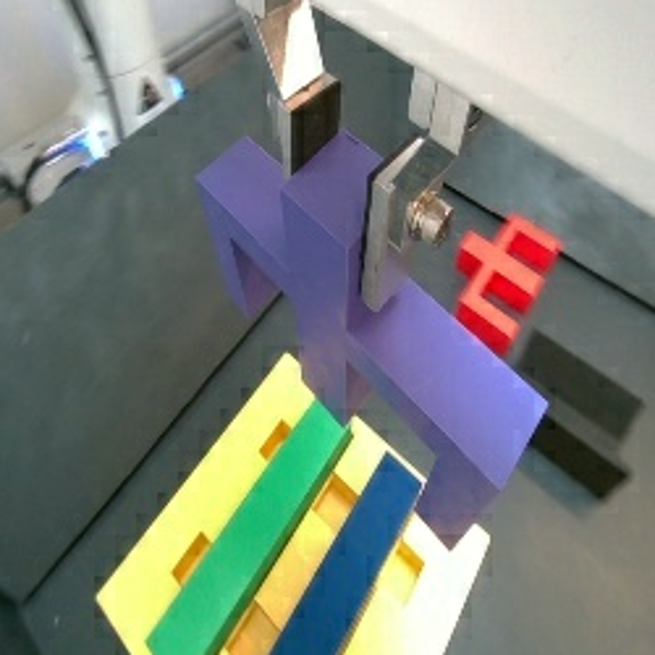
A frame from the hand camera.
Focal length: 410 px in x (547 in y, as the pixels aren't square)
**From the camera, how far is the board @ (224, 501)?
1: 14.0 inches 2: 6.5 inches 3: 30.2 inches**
1

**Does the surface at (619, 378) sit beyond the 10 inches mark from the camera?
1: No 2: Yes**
2

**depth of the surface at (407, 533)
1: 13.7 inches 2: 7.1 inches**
1

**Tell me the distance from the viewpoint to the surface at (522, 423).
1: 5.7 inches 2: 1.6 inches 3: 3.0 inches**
1

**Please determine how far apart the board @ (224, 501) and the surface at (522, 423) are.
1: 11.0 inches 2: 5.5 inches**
1

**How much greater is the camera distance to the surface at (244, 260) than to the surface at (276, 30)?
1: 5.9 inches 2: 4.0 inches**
2

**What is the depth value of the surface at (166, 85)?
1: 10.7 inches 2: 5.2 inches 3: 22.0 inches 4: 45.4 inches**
3

